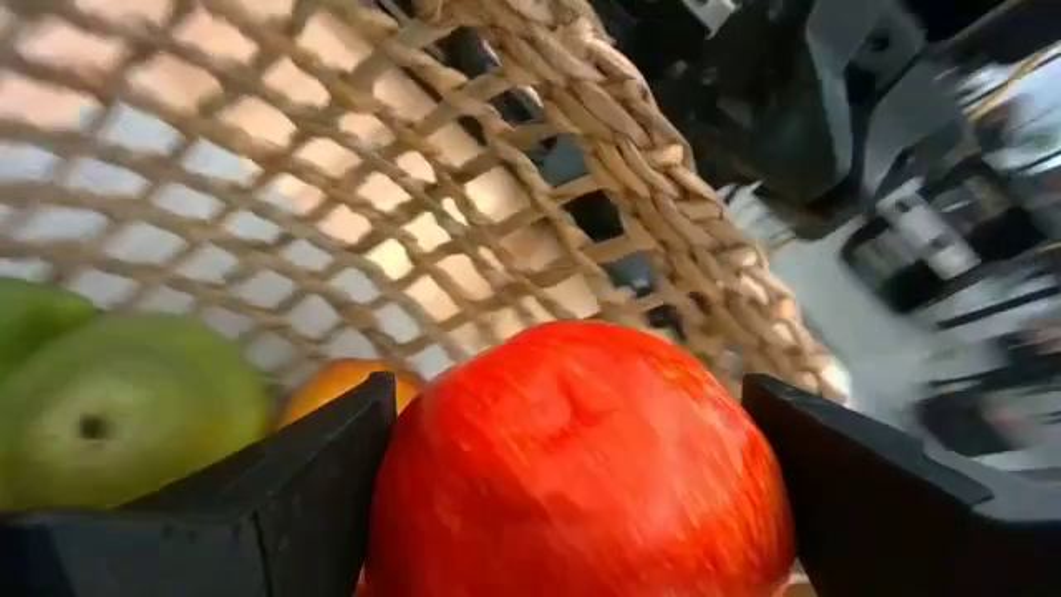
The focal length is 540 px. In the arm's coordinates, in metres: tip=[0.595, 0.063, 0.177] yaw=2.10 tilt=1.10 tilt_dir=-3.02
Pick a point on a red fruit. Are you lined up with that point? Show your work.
Red fruit: pixel (581, 465)
Going straight down, the gripper lands at: (578, 395)
Gap right in the image ~ -0.018 m
Gap up in the image ~ -0.022 m
Image right, in the arm's axes = (cos(yaw), sin(yaw)) = (cos(2.10), sin(2.10)) = (-0.505, 0.863)
Image up, in the arm's axes = (-sin(yaw), cos(yaw)) = (-0.863, -0.505)
Move = gap right * image right + gap up * image up = -0.018 * (-0.505, 0.863) + (-0.022) * (-0.863, -0.505) = (0.028, -0.004) m
Goal = tip + move = (0.595, 0.063) + (0.028, -0.004) = (0.623, 0.059) m
Distance to move = sqrt(0.028**2 + (-0.004)**2) = 0.028 m
Lined up (within 0.02 m)? 0.028 >= 0.02, so no
